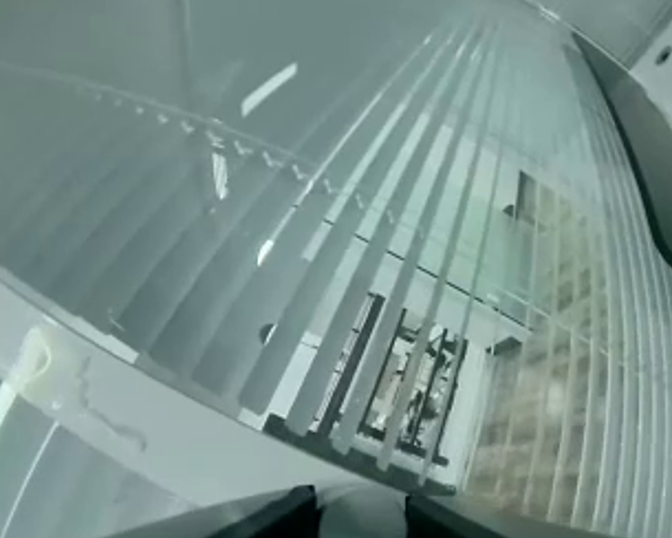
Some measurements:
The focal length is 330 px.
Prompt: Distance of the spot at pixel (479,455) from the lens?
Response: 14.3 cm

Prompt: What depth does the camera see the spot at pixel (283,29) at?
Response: 32.3 cm

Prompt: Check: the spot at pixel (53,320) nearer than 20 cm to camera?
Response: yes

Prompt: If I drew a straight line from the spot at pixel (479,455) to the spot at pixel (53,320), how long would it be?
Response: 20.7 cm

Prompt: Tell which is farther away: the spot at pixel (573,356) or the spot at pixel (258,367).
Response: the spot at pixel (573,356)

